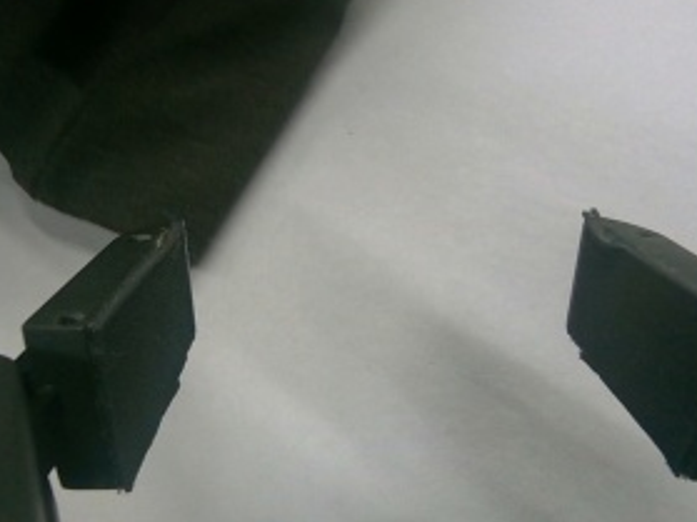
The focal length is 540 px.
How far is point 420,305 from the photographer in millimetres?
170

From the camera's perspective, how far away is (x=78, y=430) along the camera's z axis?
0.07 m

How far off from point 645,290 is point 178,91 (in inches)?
7.12

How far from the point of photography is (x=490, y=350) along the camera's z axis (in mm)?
161

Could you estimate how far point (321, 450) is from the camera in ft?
0.52

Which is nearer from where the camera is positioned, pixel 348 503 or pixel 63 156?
pixel 348 503

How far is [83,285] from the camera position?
8.0cm

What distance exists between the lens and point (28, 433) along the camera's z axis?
60 mm

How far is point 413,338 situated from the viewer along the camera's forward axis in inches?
6.57

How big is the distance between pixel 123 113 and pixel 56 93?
1.19 inches

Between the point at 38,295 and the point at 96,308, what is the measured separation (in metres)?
0.15

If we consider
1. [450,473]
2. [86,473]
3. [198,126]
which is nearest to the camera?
[86,473]

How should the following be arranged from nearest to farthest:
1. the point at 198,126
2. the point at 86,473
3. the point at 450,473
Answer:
the point at 86,473 < the point at 450,473 < the point at 198,126

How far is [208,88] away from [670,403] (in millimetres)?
185

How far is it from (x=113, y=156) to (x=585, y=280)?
0.18 meters

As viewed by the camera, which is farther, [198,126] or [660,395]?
[198,126]

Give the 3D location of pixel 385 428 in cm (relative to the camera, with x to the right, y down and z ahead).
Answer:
(1.1, 4.9, 15.8)

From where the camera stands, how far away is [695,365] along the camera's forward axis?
0.260 feet

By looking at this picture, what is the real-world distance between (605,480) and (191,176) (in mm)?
166

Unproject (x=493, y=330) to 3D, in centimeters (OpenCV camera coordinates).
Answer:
(4.3, 2.1, 16.3)

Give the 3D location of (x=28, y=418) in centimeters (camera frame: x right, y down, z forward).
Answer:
(-3.7, 1.8, 6.2)

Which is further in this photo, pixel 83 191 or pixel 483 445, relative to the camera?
pixel 83 191

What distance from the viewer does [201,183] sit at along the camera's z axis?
0.658 feet
